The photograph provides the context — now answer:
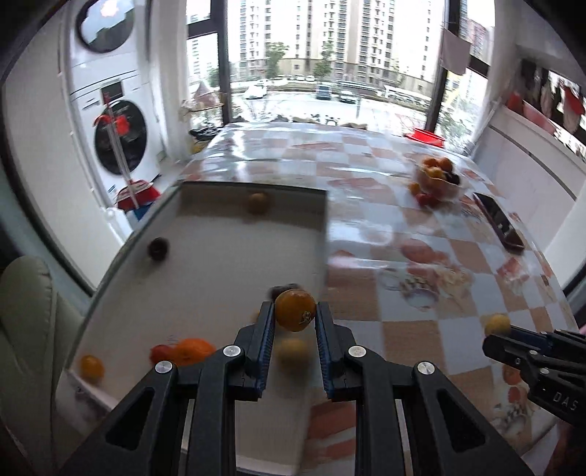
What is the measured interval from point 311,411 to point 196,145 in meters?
1.855

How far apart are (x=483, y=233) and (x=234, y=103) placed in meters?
1.917

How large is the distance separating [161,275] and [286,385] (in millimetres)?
170

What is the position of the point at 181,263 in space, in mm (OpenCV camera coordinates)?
(-124, 14, 227)

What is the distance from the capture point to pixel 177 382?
6.1cm

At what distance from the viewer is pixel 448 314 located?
194mm

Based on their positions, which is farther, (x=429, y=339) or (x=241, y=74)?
(x=241, y=74)

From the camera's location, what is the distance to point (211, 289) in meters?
0.208

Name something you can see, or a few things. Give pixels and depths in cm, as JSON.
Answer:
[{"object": "white tray", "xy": [205, 264], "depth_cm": 22.9}, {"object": "brownish fruit", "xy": [257, 202], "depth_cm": 27.6}, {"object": "red fruit", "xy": [159, 353], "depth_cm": 13.8}, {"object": "orange fruit", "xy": [295, 309], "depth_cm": 11.0}, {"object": "dark fruit", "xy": [158, 248], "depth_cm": 21.9}, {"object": "bigger orange", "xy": [193, 350], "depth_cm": 13.2}]

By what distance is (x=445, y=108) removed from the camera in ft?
4.861

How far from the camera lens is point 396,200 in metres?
0.329

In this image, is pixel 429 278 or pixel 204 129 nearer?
pixel 429 278

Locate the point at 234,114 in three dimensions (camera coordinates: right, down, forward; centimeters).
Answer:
(-50.6, -114.0, 160.0)

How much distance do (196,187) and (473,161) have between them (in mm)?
2202

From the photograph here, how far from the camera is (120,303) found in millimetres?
181

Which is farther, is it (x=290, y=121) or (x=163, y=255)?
(x=290, y=121)

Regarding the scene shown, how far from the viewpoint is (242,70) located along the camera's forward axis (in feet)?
7.213

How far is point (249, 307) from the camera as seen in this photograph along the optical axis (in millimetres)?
196
